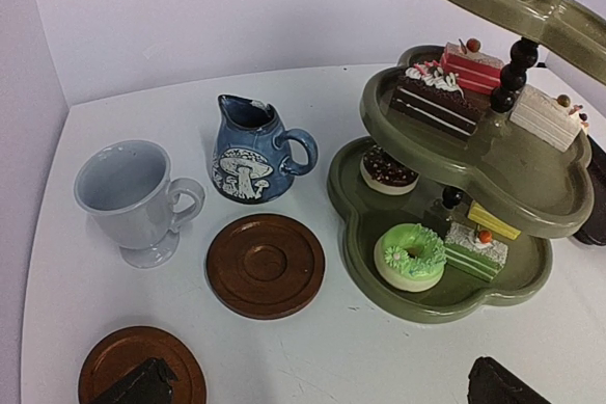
(1) Is the white mug or the green doughnut located farther from the gripper's fingertips?
(A) the green doughnut (B) the white mug
Solution: (B)
(2) Work out the camera-relative left/right, up/down and forward/back move that takes the green doughnut at pixel (409, 253) to the spot where the blue pot at pixel (254, 169) is.
(A) right by 5.8 inches / up by 3.2 inches / forward by 1.1 inches (B) left by 5.8 inches / down by 3.2 inches / forward by 1.1 inches (C) left by 5.8 inches / up by 3.2 inches / forward by 1.1 inches (D) right by 5.8 inches / down by 3.2 inches / forward by 1.1 inches
Solution: (C)
(3) For the pink cake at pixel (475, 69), the stationary target, which direction must the blue pot at pixel (254, 169) be moved horizontally in the image?
(A) right (B) left
Solution: (A)
(4) As seen in the frame, should the white mug be carried up or down to reach the pink cake?
(A) up (B) down
Solution: (A)
